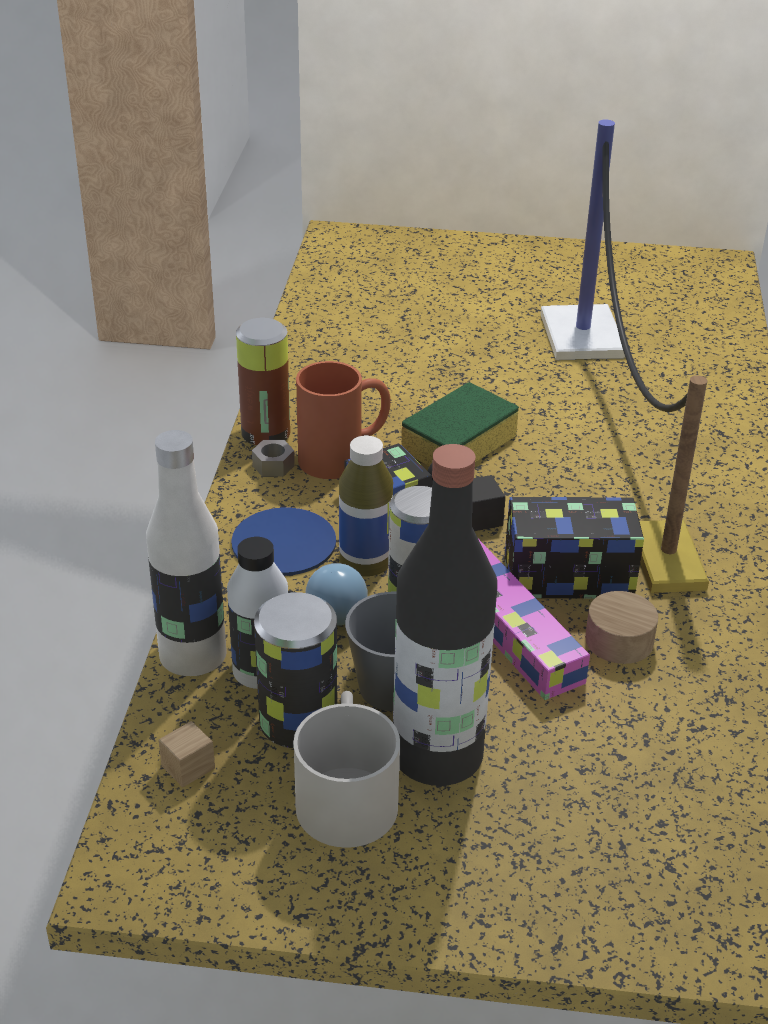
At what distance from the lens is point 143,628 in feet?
8.18

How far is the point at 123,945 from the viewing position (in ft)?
3.44

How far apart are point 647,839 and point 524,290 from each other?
88.6cm

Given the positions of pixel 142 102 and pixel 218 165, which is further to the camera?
pixel 218 165

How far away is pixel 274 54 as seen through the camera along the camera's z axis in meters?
4.74

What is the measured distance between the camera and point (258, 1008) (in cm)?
190.2

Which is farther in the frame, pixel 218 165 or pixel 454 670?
pixel 218 165

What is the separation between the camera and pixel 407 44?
180.6 centimetres

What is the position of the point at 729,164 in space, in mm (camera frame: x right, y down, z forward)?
(448, -450, 1849)

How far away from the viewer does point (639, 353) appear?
1702 millimetres

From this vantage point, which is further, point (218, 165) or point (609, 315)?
point (218, 165)

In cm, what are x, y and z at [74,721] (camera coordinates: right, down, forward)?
(-50.2, 34.0, 231.4)

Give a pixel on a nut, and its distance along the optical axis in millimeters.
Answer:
(273, 458), 1484 millimeters

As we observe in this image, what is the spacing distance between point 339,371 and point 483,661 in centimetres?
48.5

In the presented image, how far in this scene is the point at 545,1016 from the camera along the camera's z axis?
189.9 centimetres

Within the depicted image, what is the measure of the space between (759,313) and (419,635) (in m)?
0.91

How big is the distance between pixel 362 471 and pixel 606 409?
411 millimetres

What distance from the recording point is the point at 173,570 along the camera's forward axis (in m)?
1.18

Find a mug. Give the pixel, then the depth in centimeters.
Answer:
[346,755], 115.9 centimeters
